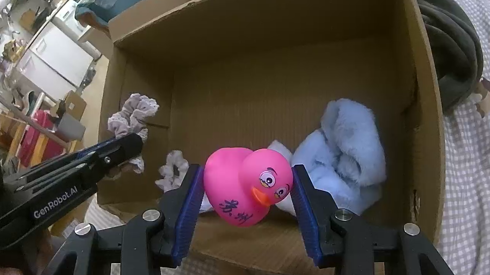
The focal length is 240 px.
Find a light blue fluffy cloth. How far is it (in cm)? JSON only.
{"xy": [342, 156], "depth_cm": 16.2}
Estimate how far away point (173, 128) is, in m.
0.299
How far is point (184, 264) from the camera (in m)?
0.210
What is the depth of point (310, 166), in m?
0.167
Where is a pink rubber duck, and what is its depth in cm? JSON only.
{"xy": [244, 181], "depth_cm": 10.4}
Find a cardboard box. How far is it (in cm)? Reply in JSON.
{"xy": [276, 44], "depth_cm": 23.5}
